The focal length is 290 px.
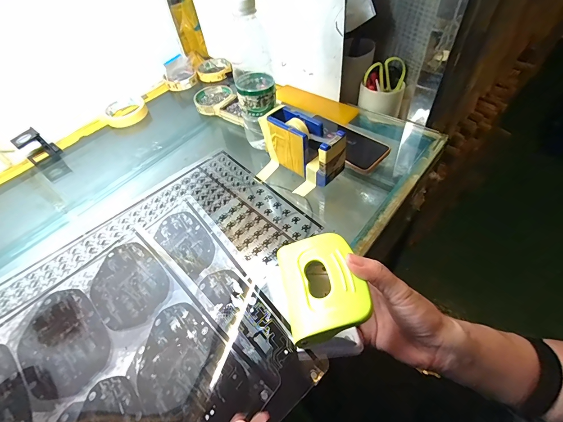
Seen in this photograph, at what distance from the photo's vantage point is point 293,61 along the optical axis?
609 millimetres

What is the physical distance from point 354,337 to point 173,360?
0.564 ft

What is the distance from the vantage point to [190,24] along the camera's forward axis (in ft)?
2.43

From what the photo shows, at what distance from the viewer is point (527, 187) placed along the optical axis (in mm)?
1242

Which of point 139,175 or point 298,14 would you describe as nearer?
point 298,14

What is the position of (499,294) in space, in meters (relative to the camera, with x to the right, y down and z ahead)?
(0.950, 0.362, 1.266)

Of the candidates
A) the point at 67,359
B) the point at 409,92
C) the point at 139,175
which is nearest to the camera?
the point at 67,359

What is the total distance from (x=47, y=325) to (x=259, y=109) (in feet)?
1.33

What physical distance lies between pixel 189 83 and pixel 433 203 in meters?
1.13

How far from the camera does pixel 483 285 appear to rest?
1.28 meters

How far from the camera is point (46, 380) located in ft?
1.04

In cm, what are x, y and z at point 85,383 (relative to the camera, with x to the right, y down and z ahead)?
(-20.7, 18.3, 30.7)

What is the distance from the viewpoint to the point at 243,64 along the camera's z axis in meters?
0.72

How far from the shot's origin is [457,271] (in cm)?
128.9

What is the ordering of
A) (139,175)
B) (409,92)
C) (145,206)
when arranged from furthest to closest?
(139,175) → (409,92) → (145,206)

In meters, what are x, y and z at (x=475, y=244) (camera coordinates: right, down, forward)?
(0.883, 0.151, 1.325)

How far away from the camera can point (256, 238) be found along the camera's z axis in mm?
406

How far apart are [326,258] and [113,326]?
263 millimetres

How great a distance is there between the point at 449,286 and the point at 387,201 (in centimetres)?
111.9

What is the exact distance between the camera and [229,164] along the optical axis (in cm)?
51.3

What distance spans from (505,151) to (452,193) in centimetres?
24.6

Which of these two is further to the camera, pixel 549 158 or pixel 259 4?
pixel 549 158
